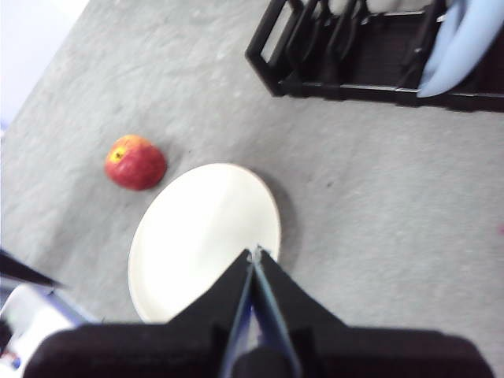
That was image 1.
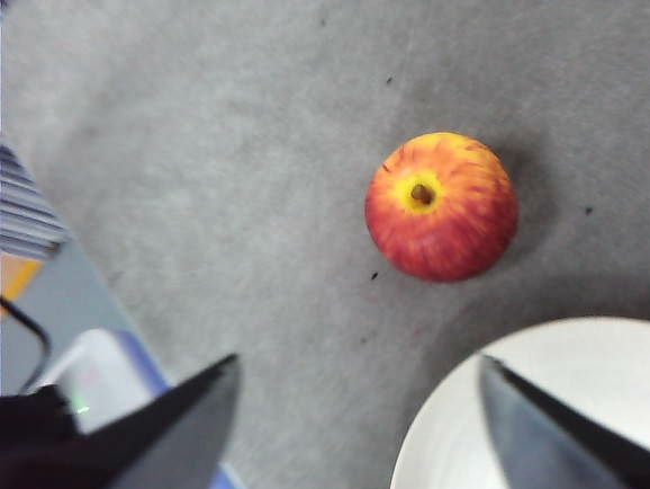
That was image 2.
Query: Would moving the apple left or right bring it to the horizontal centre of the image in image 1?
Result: right
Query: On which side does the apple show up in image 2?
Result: right
